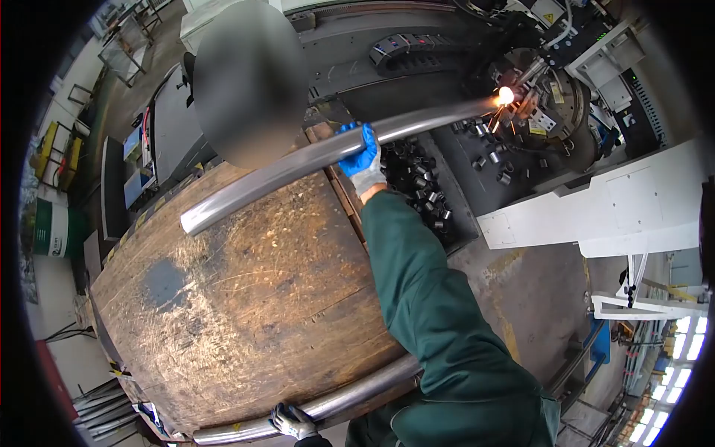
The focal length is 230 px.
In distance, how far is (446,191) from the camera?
50.07 inches

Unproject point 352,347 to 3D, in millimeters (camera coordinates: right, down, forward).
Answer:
(-42, 306, 559)

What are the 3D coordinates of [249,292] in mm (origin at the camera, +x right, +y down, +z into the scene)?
(-303, 150, 515)

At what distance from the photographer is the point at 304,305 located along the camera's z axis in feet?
1.779

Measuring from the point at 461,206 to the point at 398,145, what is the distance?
0.516m

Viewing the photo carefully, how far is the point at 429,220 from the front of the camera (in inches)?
51.03

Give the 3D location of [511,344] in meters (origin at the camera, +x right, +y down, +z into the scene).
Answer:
(1.090, 0.847, 1.350)

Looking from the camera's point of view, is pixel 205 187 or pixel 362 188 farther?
pixel 205 187

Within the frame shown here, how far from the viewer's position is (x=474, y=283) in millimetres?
1338

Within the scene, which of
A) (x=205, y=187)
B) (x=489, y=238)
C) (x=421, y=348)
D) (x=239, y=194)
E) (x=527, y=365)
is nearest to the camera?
(x=421, y=348)

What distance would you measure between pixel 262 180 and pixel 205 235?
26.4 cm

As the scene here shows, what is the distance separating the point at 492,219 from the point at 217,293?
120.5cm

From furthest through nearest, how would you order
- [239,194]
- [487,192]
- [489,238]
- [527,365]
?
[527,365], [489,238], [487,192], [239,194]

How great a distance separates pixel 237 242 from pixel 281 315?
0.217 metres

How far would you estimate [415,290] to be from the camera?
314mm

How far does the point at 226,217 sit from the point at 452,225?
3.865 ft

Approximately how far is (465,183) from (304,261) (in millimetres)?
926

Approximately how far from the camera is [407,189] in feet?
4.139

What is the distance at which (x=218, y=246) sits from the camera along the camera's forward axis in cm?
49.9

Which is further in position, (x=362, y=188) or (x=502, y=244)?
(x=502, y=244)

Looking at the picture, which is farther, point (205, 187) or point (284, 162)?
point (205, 187)

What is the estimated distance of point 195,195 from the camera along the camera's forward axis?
48.6 cm

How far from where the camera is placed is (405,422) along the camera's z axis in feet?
0.693
